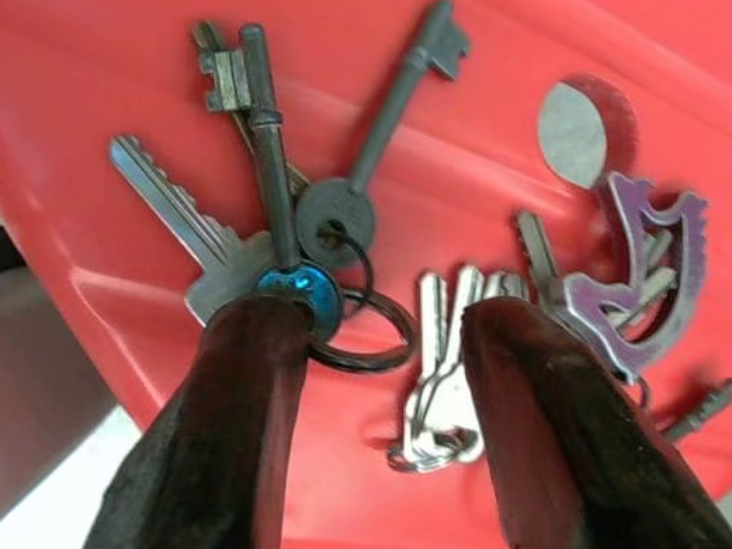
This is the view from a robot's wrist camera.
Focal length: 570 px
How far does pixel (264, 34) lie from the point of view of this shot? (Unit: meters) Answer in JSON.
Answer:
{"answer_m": 0.107}
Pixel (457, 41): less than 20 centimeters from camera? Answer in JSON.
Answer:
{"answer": true}
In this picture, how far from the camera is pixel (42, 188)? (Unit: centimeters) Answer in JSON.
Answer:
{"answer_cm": 10.3}
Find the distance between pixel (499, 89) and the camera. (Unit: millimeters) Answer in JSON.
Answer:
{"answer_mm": 128}
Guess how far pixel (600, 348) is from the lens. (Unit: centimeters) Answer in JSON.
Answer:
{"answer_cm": 13.5}
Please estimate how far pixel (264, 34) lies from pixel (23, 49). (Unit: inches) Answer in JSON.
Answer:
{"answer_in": 1.7}
